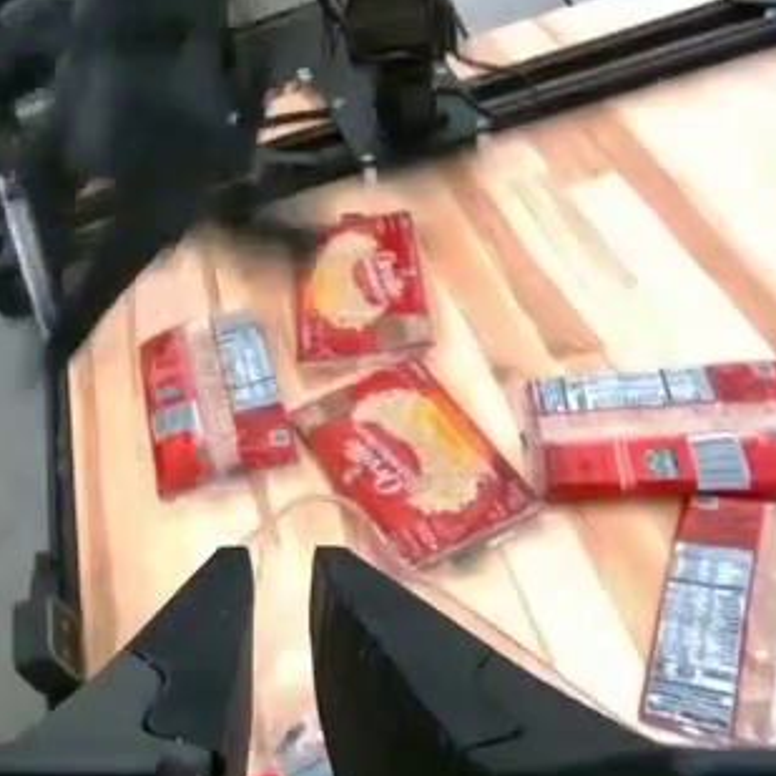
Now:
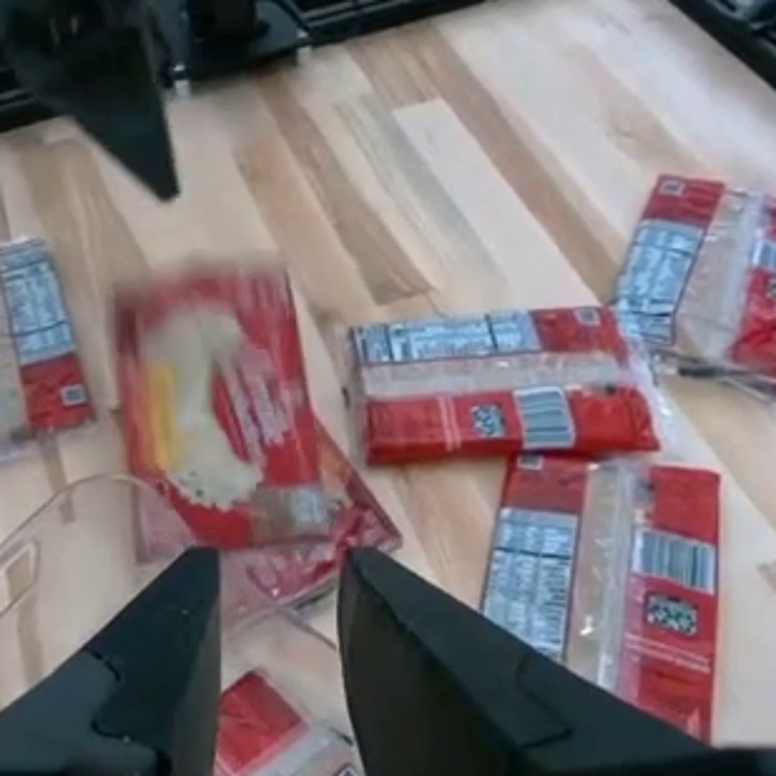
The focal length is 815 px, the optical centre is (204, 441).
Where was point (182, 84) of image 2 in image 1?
[370, 171]
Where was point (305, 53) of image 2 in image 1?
[483, 139]
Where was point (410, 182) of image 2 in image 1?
[586, 250]
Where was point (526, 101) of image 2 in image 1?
[701, 172]
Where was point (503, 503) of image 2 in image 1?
[677, 538]
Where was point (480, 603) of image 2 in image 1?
[655, 628]
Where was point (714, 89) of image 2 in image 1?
out of view
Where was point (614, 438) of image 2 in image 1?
out of view
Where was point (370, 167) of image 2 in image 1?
[546, 238]
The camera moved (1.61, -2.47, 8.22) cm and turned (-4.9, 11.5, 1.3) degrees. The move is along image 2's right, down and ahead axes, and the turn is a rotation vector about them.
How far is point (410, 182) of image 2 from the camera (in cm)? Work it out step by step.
In image 1: (586, 250)
Lens distortion: small
With the camera's turn undone = (586, 250) rotated by (4.9, -11.5, -1.3) degrees = (403, 184)
Parallax in x = 403 - 410 = -7 px, too small to triangulate
Depth ≈ 59.1 cm
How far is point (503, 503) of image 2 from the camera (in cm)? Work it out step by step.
In image 1: (677, 538)
Lens distortion: small
With the camera's turn undone = (677, 538) rotated by (4.9, -11.5, -1.3) degrees = (478, 454)
Parallax in y = 454 - 503 = -49 px
Pixels from centre = 454 - 441 = 13 px
Depth = (focal length * move down - pixels from centre * move ahead) / parallax = (815 * (-2.47) - 13 * 8.22) / (-49) = (-2013.05 - 106.86) / (-49) = -2119.91 / (-49) = 43.3 cm
